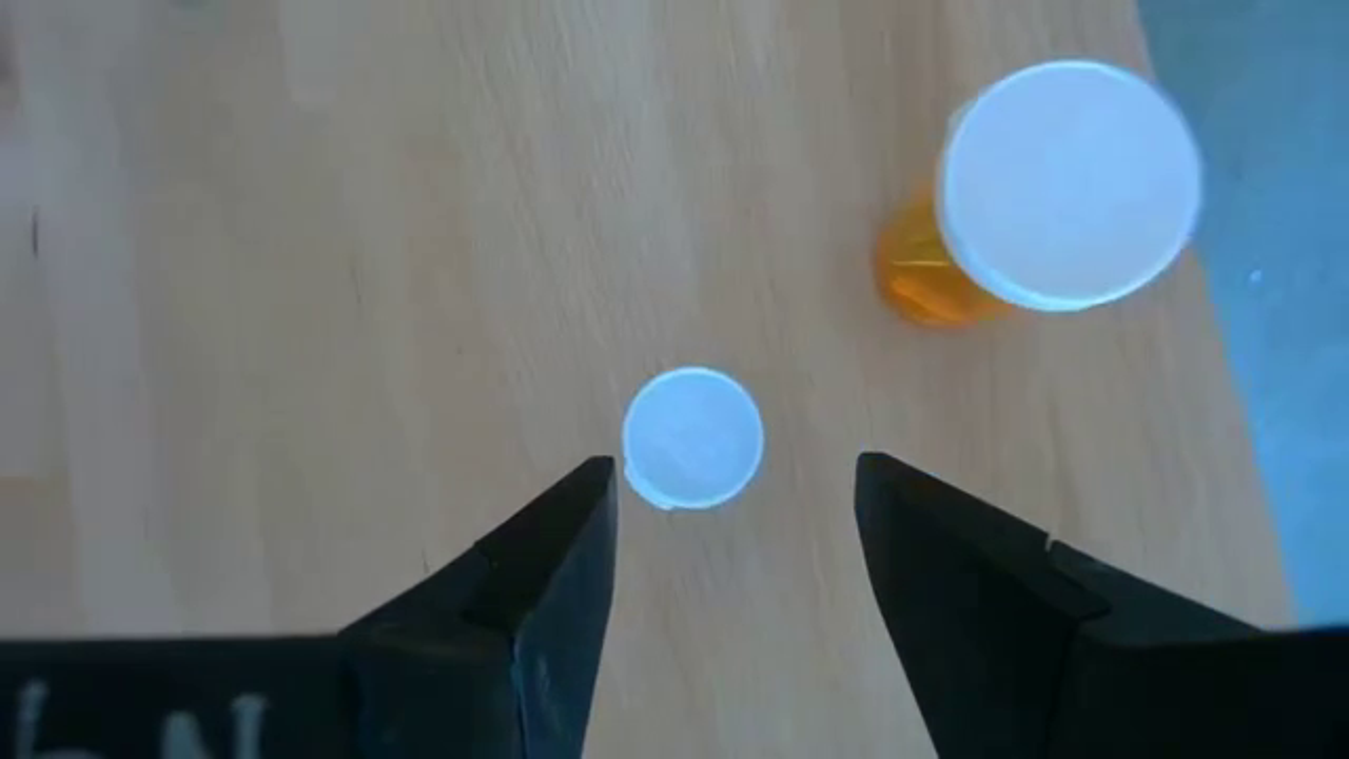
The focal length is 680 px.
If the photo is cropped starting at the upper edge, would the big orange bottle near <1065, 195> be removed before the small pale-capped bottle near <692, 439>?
Yes
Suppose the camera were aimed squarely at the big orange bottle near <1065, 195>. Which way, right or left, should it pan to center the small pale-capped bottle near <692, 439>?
Left
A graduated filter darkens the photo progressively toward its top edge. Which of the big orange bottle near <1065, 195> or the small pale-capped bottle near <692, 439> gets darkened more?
The big orange bottle
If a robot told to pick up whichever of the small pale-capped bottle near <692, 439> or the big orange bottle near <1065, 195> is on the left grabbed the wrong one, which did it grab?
The big orange bottle
